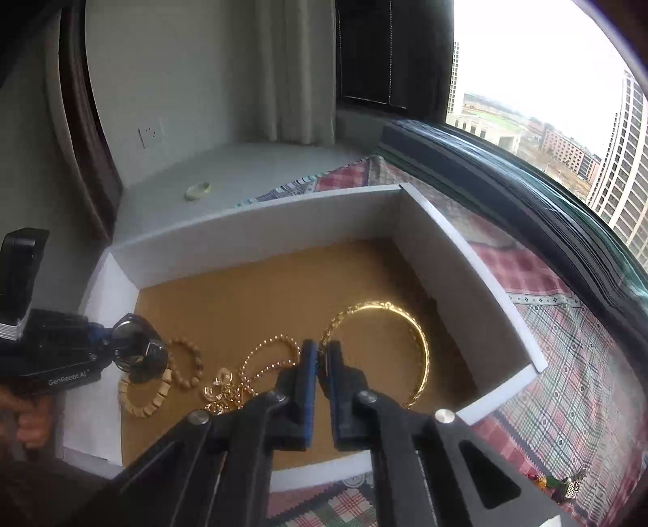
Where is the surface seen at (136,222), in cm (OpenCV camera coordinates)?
(-48.4, -15.0, 51.6)

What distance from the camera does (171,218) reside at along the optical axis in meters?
0.503

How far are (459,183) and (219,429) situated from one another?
0.599m

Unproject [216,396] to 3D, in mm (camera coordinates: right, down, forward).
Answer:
(-114, 129, 238)

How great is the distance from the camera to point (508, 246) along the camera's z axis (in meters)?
0.376

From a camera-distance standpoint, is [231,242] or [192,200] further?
[192,200]

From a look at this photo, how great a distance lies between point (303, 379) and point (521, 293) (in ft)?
1.359

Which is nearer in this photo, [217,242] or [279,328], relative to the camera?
[279,328]

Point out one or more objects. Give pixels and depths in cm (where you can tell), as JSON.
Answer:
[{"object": "wooden bracelets", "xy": [142, 401]}, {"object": "watch", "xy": [138, 353], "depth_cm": 15.9}, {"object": "gold bangle", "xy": [405, 316]}]

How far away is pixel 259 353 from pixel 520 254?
0.477 meters

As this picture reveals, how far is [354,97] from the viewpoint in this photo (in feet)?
2.484

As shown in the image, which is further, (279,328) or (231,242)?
(231,242)

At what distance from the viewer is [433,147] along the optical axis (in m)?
0.488

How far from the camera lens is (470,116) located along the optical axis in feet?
1.572

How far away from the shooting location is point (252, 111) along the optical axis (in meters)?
0.813

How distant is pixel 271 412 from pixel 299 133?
850mm

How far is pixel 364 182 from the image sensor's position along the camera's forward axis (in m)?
0.518

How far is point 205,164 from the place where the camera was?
70.9 cm
